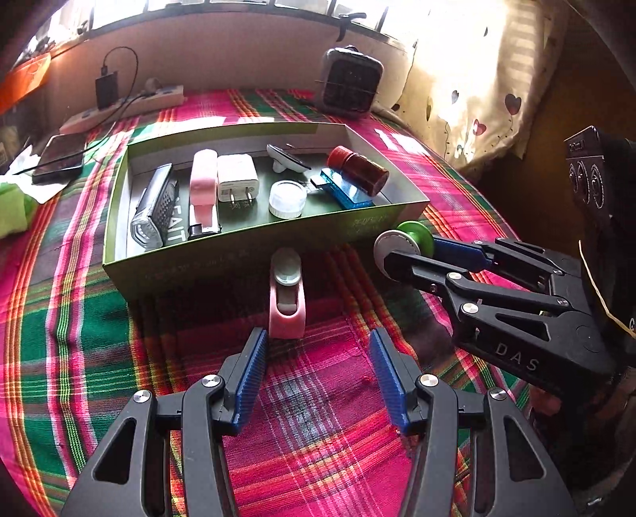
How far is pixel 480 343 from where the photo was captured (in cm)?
8.2

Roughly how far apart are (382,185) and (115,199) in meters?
0.23

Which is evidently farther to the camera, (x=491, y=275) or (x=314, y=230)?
(x=491, y=275)

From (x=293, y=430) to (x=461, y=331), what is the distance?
9.1 centimetres

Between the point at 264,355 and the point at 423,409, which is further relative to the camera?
the point at 264,355

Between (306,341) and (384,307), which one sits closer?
(306,341)

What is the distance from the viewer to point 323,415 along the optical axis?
0.11 meters

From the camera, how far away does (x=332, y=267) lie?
0.17 m

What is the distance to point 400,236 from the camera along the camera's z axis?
143 mm

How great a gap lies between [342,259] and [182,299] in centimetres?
11.1

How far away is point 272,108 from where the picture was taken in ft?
1.16

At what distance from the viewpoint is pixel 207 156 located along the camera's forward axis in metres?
0.15

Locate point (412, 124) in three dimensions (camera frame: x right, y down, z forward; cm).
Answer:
(26.8, -41.1, 56.8)

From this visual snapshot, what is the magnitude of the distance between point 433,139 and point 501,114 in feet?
0.79

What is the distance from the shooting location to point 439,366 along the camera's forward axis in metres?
0.14

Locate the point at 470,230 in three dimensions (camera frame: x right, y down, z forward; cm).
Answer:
(19.0, -4.9, 25.9)

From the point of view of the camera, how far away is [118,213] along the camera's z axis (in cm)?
12.2
